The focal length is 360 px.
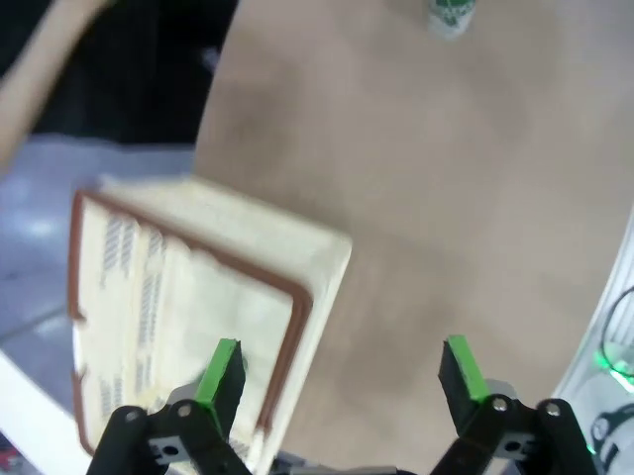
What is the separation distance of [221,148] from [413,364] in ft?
1.274

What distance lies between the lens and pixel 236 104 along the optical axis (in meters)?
0.446

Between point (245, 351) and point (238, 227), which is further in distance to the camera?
point (245, 351)

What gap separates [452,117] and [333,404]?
0.421 metres

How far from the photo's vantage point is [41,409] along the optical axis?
0.738 m

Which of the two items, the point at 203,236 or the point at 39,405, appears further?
the point at 39,405

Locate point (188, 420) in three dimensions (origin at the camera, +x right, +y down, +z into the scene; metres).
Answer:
(-0.036, 0.050, 0.089)

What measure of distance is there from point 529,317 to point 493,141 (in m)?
0.228

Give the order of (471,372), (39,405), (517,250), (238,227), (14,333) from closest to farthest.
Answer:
1. (471,372)
2. (238,227)
3. (517,250)
4. (39,405)
5. (14,333)

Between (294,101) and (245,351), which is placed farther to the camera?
(245,351)

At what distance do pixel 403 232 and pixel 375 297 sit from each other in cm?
9.0

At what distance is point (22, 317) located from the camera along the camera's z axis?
1.966m

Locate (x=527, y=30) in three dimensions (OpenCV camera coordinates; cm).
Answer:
(26.5, -26.8, 33.7)

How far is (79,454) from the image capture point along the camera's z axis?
72.6 centimetres

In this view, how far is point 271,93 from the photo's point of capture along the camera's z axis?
43.2 centimetres

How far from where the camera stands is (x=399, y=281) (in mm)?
438

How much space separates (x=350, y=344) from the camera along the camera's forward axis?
469 mm

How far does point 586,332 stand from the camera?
384mm

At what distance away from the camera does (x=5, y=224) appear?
1.863 meters

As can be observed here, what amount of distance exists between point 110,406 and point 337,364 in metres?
0.346

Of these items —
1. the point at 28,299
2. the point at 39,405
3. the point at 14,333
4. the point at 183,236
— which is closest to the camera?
the point at 183,236

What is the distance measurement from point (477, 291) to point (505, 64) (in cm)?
28.4

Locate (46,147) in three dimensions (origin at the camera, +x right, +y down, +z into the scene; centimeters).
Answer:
(-160.0, -56.9, 164.9)
